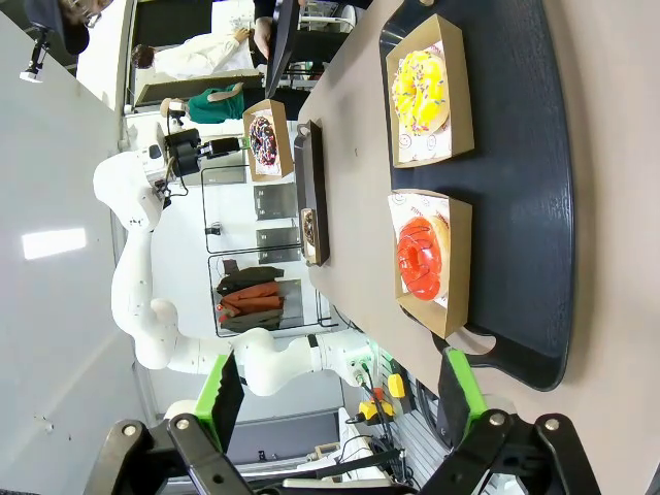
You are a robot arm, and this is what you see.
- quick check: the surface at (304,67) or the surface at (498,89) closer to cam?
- The surface at (498,89).
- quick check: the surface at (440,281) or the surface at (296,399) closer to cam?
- The surface at (440,281).
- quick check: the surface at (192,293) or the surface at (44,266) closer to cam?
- The surface at (44,266).
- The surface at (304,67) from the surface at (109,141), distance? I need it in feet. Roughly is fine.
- 7 feet.
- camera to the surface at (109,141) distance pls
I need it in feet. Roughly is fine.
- 11 feet.
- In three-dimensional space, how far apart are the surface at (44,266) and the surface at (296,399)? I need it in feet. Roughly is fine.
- 11 feet.
